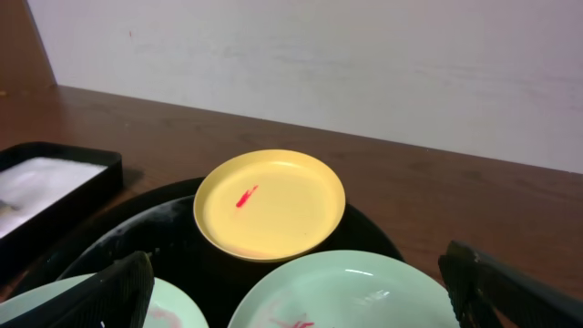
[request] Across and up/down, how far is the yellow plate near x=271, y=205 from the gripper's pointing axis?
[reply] 2.4 centimetres left, 13.1 centimetres down
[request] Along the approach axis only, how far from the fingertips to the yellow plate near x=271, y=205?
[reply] 24.3 centimetres
